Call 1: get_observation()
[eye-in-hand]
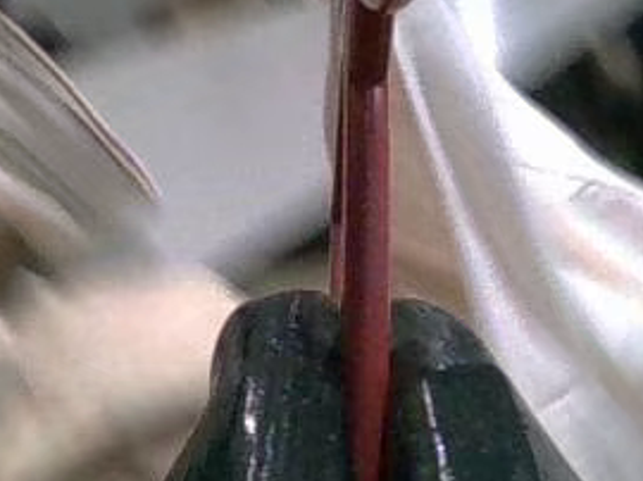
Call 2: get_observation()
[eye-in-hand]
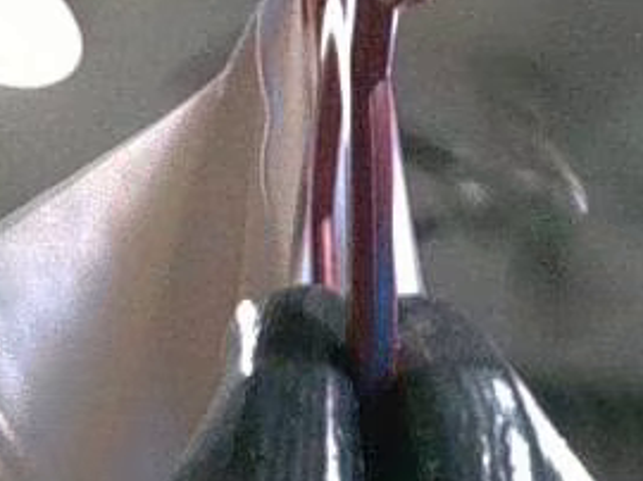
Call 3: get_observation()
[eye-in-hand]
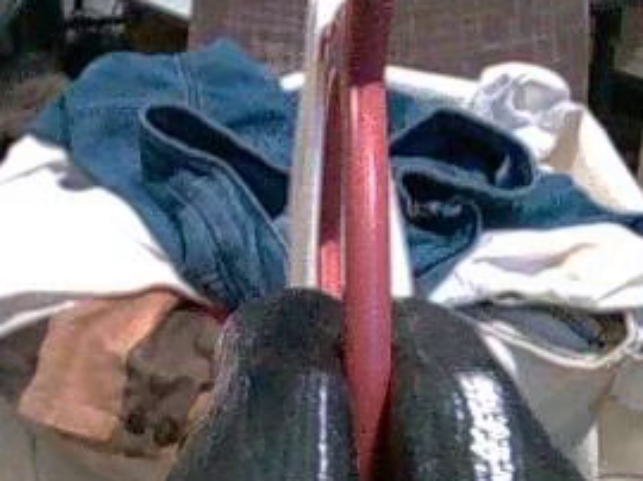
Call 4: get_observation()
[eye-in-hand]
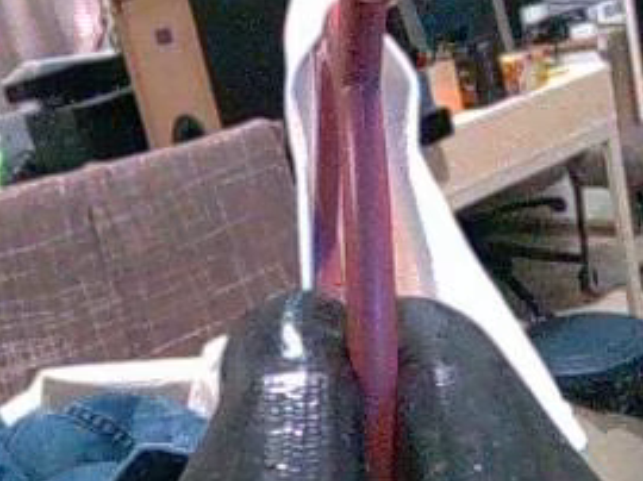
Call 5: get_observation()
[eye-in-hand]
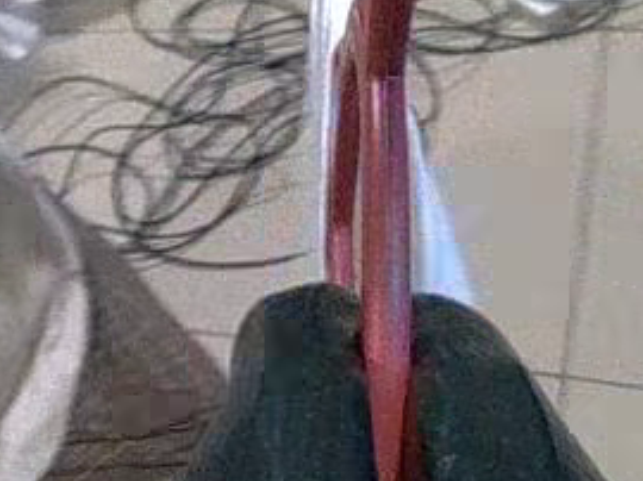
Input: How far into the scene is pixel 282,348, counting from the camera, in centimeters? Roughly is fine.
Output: 8
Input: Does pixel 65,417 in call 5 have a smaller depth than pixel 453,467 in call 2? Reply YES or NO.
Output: NO
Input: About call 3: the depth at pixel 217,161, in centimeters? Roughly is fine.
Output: 51
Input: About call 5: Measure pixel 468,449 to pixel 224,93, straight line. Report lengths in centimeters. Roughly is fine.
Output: 133
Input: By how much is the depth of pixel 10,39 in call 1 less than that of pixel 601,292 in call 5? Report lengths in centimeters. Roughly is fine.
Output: 68
